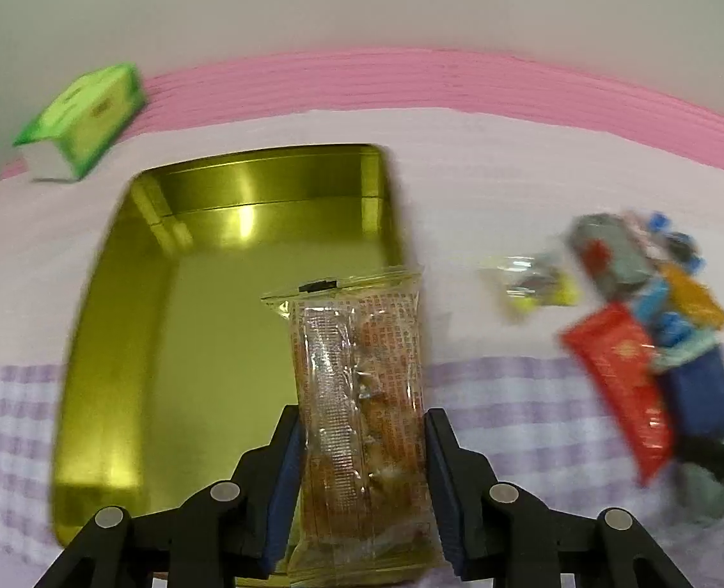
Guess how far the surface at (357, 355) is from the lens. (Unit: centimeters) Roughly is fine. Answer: ~11 cm
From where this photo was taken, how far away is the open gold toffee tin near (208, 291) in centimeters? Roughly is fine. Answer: ~24 cm
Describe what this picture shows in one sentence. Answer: A black gripper holds a clear-wrapped snack over an open gold container on a cloth-covered surface, with a green box and a pile of colourful packets nearby.
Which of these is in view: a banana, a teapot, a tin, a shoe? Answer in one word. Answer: Tin
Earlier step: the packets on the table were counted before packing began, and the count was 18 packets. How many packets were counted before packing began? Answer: 18 packets
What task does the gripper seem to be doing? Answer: Putting packaged snacks into a container
